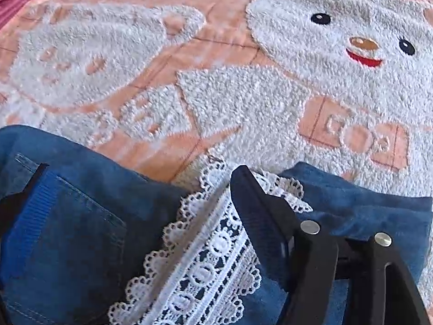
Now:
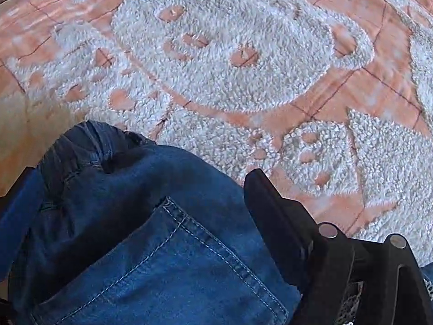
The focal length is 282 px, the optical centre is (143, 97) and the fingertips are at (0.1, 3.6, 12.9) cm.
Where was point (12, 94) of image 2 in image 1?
out of view
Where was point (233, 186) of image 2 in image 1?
[67, 142]
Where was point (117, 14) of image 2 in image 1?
[13, 67]
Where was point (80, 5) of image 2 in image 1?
out of view
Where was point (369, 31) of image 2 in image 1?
[202, 8]
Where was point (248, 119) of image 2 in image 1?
[96, 106]
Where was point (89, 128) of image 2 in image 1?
out of view
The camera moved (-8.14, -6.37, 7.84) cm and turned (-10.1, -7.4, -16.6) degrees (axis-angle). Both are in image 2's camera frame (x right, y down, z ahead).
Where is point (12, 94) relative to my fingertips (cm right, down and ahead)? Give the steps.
Match in image 1: out of view, so can't triangulate
Depth by eye ≈ 23.7 cm
Right of the camera ≈ -12.0 cm
Down from the camera ≈ -0.2 cm
From the fingertips = (right, down, depth) − fingertips = (-12.0, -0.2, 23.7) − (0.1, 3.6, 12.9) = (-12.1, -3.8, 10.8) cm
Would the fingertips close on that exact spot? no
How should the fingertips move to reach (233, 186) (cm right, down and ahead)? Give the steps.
Match in image 1: (67, 142)
Lens distortion: too large to triangulate
Depth by eye ≈ 13.6 cm
Right of the camera ≈ 4.7 cm
Down from the camera ≈ 4.6 cm
From the fingertips = (right, down, depth) − fingertips = (4.7, 4.6, 13.6) − (0.1, 3.6, 12.9) = (4.6, 1.0, 0.7) cm
Would the fingertips close on that exact spot? maybe
